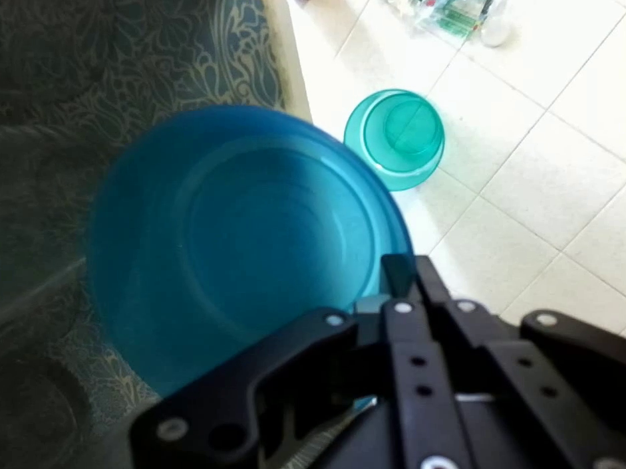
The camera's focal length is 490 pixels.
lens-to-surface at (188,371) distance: 8 inches.
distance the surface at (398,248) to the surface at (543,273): 17 inches.
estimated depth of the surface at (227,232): 8 inches.
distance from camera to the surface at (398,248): 7 inches.
